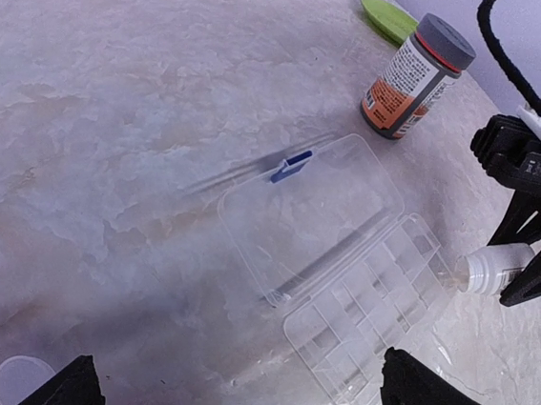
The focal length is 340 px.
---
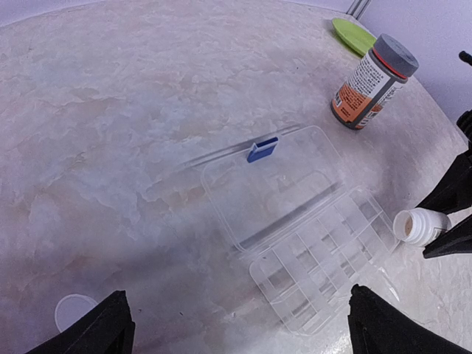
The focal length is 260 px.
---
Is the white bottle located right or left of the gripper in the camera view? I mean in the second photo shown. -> right
